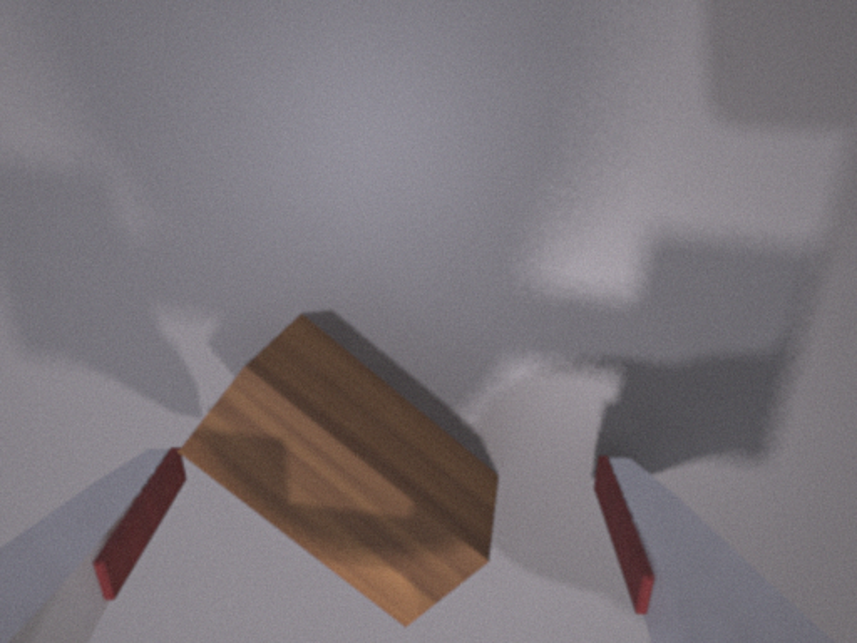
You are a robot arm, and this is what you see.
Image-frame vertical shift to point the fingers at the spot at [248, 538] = Down
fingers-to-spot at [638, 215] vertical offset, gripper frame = 2 inches up
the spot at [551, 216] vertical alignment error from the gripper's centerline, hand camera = 2 inches up
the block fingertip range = 1 inch
